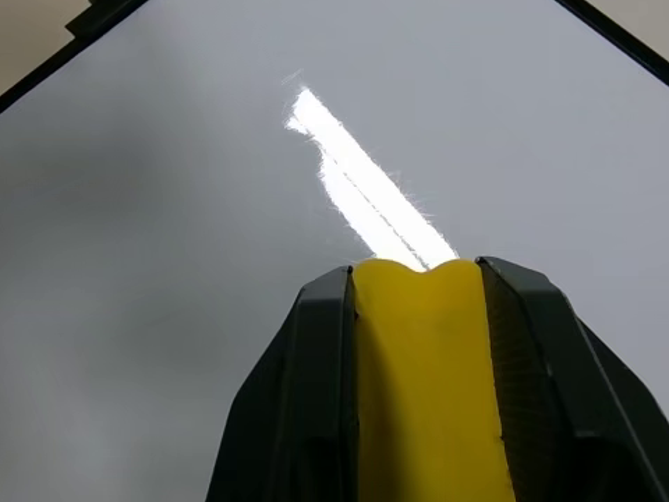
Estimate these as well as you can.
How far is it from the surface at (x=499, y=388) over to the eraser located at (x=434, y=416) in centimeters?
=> 1.1 cm
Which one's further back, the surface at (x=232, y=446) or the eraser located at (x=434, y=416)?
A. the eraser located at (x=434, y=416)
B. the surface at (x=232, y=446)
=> A
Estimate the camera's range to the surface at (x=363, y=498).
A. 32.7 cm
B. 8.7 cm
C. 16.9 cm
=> B
